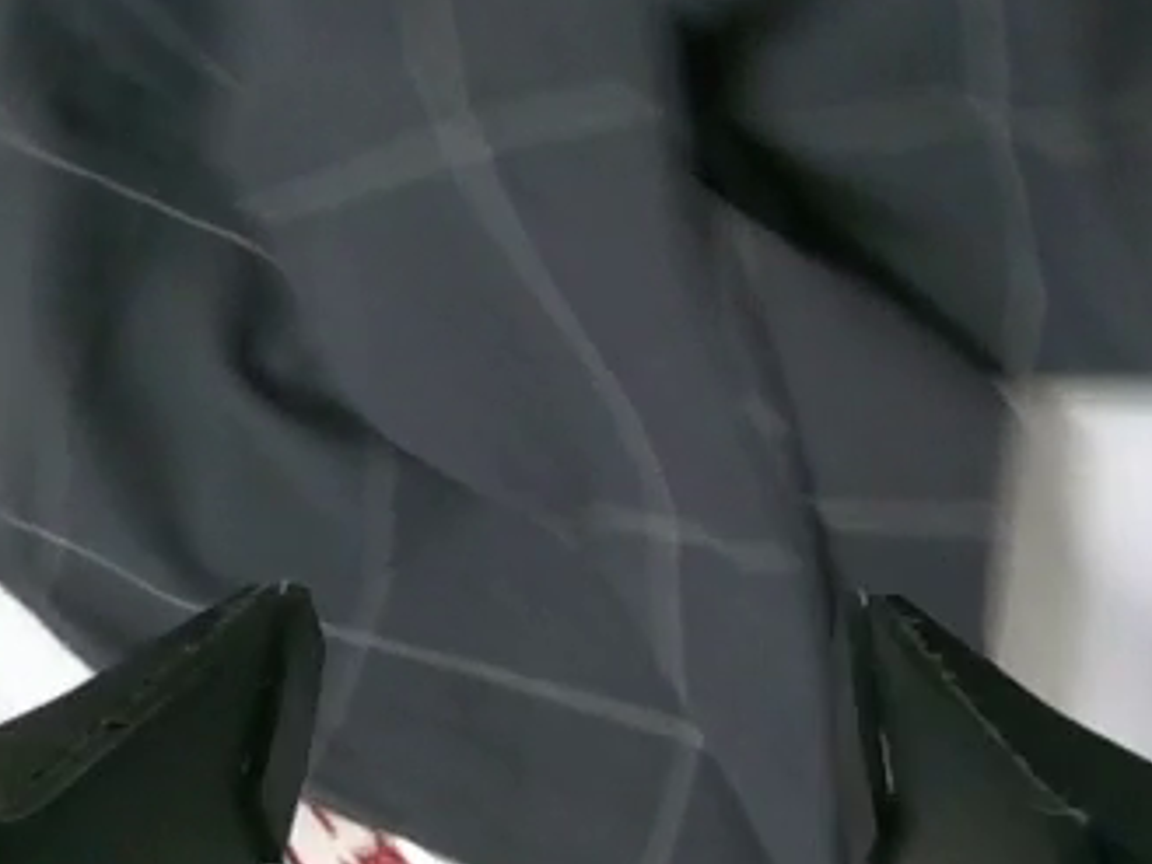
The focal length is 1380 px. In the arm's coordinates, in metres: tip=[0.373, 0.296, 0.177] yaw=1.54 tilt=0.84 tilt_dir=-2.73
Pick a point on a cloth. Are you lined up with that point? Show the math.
Cloth: at (540, 96)
Spot straight below the gripper: (859, 480)
Error right in the image: about -0.053 m
Error up in the image: about 0.067 m
Image right, in the arm's axes = (cos(yaw), sin(yaw)) = (cos(1.54), sin(1.54)) = (0.031, 1.000)
Image up, in the arm's axes = (-sin(yaw), cos(yaw)) = (-1.000, 0.031)
Move = error right * image right + error up * image up = -0.053 * (0.031, 1.000) + 0.067 * (-1.000, 0.031) = (-0.069, -0.051) m
New position = tip + move = (0.373, 0.296) + (-0.069, -0.051) = (0.304, 0.245) m
Distance to move = sqrt((-0.069)^2 + (-0.051)^2) = 0.086 m
Lined up (within 0.02 m)? 0.086 >= 0.02, so no
